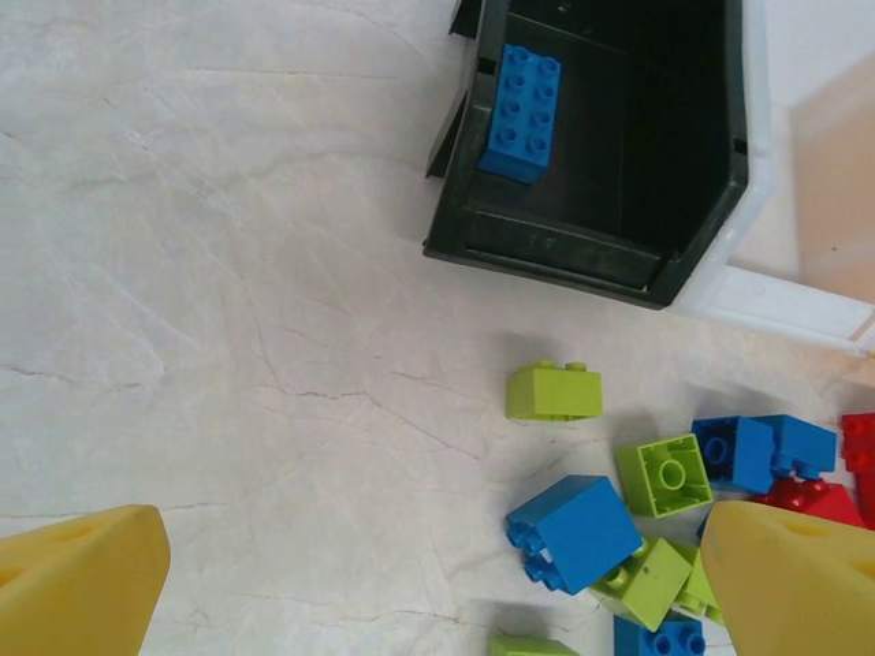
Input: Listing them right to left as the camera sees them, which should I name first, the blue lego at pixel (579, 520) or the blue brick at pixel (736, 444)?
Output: The blue brick
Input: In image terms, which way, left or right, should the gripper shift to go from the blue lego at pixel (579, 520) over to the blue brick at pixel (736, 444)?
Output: Right
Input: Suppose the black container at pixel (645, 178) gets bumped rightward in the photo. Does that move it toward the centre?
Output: No
